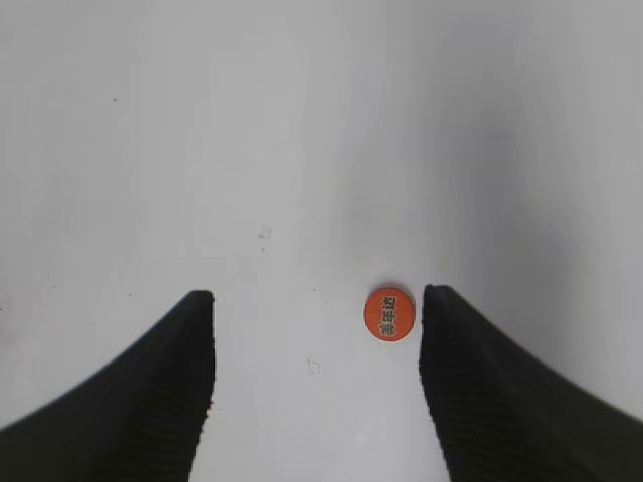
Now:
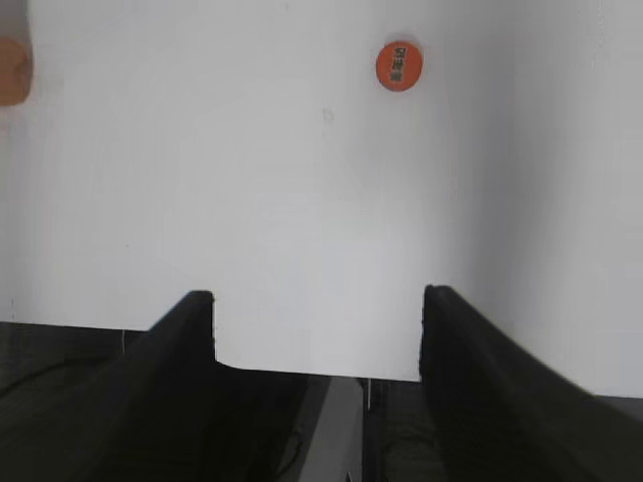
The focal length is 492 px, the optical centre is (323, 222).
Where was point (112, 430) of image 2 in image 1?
on the gripper
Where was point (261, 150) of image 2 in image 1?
[240, 409]
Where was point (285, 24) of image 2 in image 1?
[261, 270]
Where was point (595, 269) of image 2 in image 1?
out of view
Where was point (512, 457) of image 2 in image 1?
on the gripper
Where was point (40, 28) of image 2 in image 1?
out of view
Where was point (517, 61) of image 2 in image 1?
[525, 308]
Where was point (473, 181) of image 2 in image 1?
hidden
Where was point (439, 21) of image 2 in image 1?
[430, 265]
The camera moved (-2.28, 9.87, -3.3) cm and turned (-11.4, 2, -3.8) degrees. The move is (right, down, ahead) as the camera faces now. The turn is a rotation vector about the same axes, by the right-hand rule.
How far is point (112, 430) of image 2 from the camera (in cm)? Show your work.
Same point in image 1: it moves with the camera, so can't triangulate
Depth by eye: about 6.7 cm
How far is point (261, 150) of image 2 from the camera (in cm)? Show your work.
Same point in image 1: (240, 409)
Lens distortion: small
Corrected for the turn = (240, 409) rotated by (11.4, -2, 3.8) degrees = (218, 298)
Parallax in y = 298 - 150 = 148 px
Pixels from centre = 298 - 222 = 76 px
Depth = (focal length * move down - pixels from centre * move ahead) / parallax = (492 * 9.87 - 76 * (-3.3)) / 148 = (4856.04 - (-250.8)) / 148 = 5106.84 / 148 = 34.5 cm
